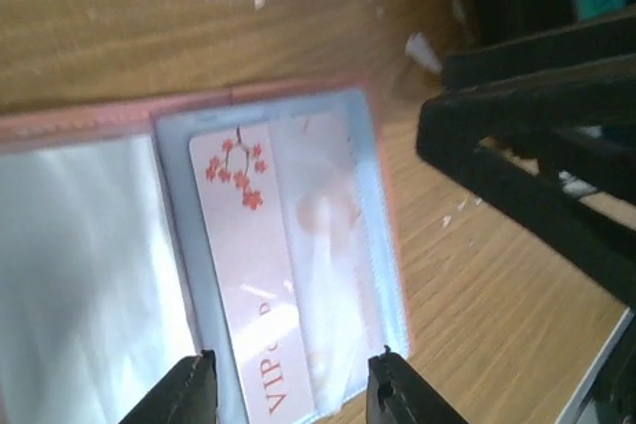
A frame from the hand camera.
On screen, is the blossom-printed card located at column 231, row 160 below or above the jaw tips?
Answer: above
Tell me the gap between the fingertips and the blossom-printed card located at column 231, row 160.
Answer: 6.8 cm
